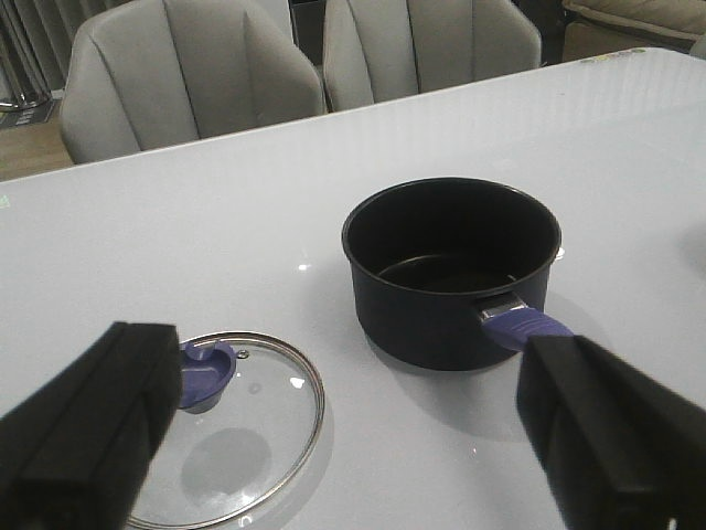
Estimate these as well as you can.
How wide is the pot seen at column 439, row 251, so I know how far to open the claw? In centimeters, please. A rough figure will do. Around 15 cm across.
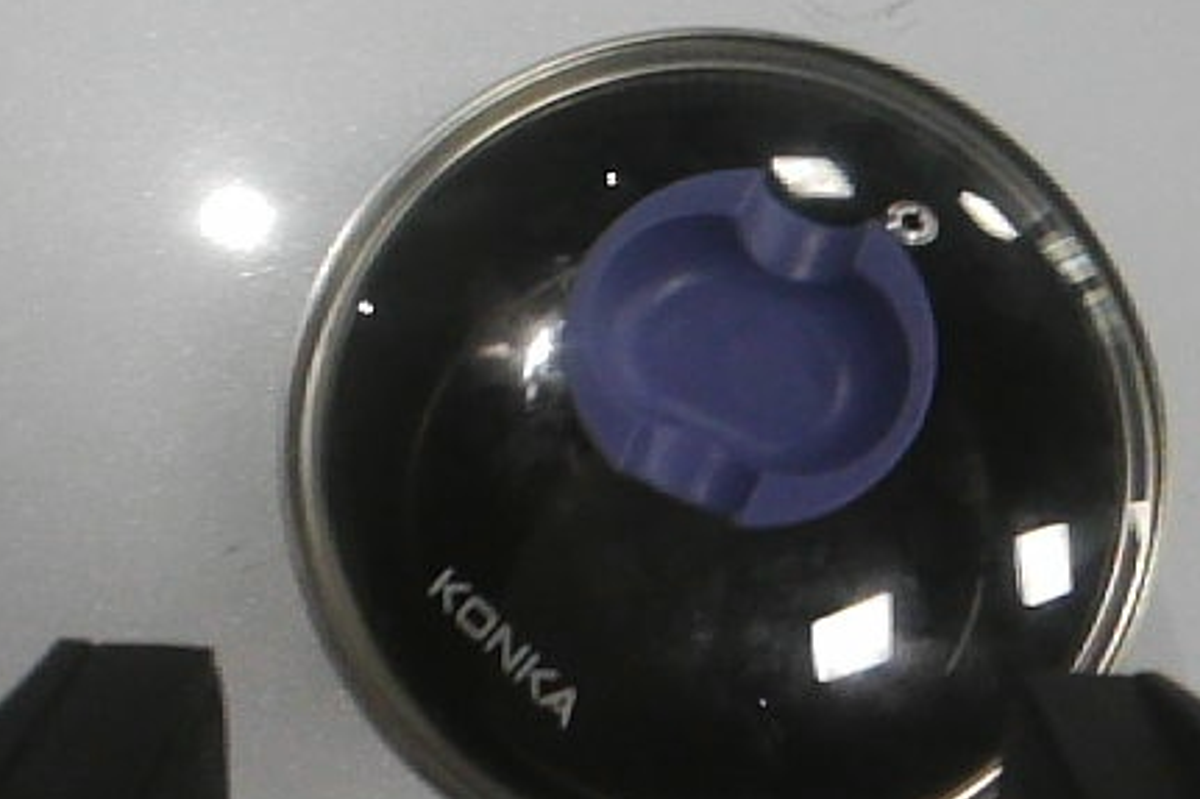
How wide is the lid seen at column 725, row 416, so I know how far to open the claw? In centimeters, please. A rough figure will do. Around 15 cm across.
